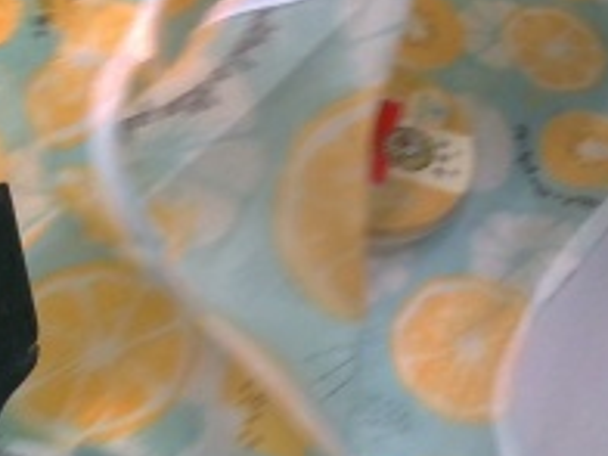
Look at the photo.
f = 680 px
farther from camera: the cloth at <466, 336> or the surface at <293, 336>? The cloth at <466, 336>.
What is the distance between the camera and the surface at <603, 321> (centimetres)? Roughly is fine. Around 24 cm.
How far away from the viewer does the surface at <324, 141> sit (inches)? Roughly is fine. Around 6 in.
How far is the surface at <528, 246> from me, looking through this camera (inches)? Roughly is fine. Around 10 in.
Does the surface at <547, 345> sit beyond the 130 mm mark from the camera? Yes.
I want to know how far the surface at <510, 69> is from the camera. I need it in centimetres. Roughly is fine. Around 29 cm.
